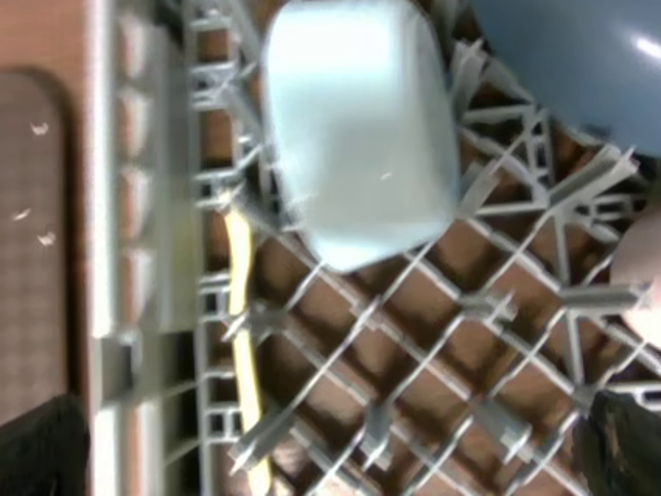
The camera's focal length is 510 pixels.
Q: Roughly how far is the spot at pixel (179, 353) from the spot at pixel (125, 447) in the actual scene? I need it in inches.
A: They're about 2.6 inches apart.
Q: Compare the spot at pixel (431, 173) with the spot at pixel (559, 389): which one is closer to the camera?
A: The spot at pixel (431, 173) is closest.
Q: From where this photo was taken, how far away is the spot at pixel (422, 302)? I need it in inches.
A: I'd say 11.3 inches.
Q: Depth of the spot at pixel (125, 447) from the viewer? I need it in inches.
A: It's 8.1 inches away.
